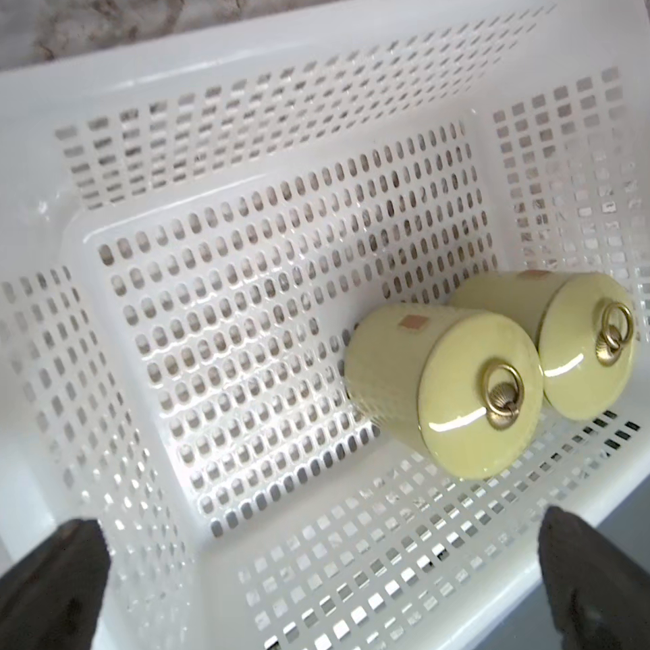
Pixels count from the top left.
In an unaltered print of this photo, which half, left or right, should you tell a friend to check for the part of the white basket at pixel (152, 216)? Answer: left
If you stood behind the camera looking the way it points, which hand would be on the side of the lid at pixel (589, 325): right or left? Answer: right
After a pan to centre the white basket at pixel (152, 216) that stops halfway, on which side of centre does the white basket at pixel (152, 216) remain, left or right? Answer: left
